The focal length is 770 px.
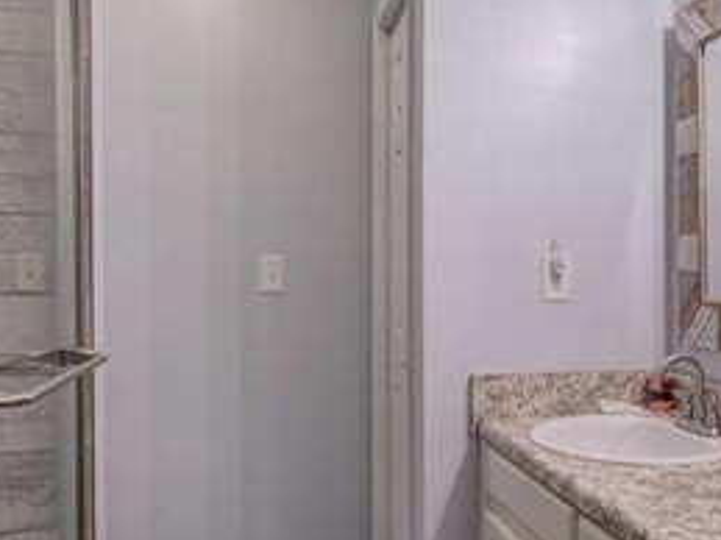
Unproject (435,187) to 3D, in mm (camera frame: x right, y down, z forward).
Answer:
(196, -199, 1900)

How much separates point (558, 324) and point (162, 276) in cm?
139

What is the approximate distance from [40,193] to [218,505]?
145cm

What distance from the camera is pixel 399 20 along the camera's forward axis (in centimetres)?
247

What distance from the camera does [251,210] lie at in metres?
2.78

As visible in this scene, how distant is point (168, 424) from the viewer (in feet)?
8.98

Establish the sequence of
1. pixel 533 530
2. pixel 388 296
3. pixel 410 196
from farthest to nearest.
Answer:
pixel 388 296, pixel 410 196, pixel 533 530

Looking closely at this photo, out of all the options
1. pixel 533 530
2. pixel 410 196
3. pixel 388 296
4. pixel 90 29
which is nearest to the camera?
pixel 533 530

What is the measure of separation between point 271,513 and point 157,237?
1.01 meters

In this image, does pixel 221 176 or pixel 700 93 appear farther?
pixel 221 176

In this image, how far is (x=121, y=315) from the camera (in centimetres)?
271

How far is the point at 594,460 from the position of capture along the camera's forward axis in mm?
1399

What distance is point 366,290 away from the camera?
9.26ft

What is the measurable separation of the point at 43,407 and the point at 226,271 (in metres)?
1.18

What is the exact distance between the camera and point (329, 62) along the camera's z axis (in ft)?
9.26

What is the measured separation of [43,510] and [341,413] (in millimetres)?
1274

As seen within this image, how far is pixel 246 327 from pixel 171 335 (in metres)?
0.24

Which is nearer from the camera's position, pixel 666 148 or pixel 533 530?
pixel 533 530

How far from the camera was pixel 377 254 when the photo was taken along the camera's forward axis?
276 cm

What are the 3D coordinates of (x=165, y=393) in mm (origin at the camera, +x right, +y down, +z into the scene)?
(-615, 418, 2739)

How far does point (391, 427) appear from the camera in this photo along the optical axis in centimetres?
257

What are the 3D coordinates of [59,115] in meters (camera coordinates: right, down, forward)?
(-0.58, -0.31, 1.72)

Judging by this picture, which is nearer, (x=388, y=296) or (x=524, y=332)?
(x=524, y=332)
